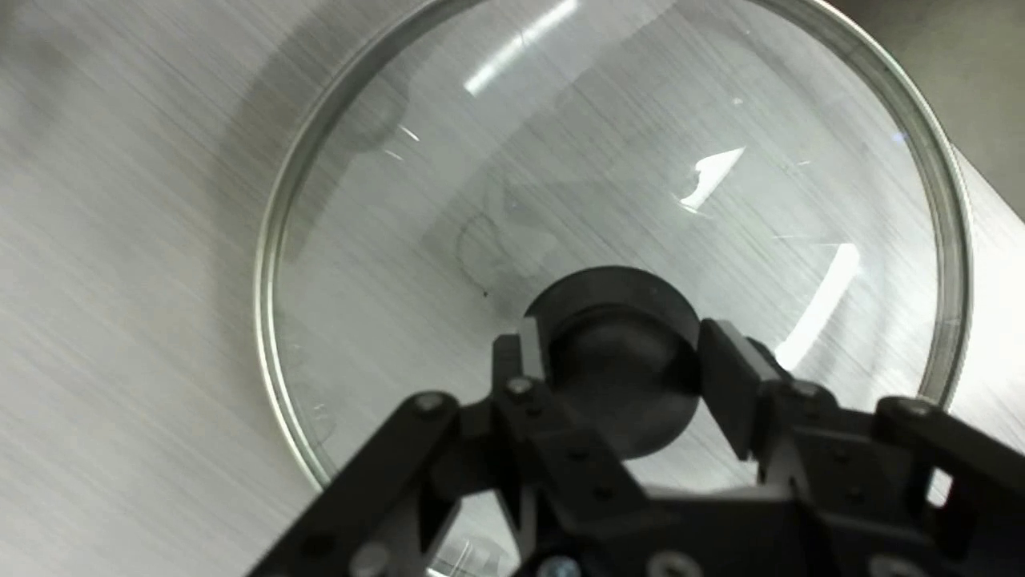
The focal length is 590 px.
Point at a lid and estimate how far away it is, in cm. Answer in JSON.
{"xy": [695, 141], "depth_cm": 22.9}
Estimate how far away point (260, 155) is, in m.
0.237
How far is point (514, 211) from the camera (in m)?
0.238
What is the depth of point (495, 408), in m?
0.123
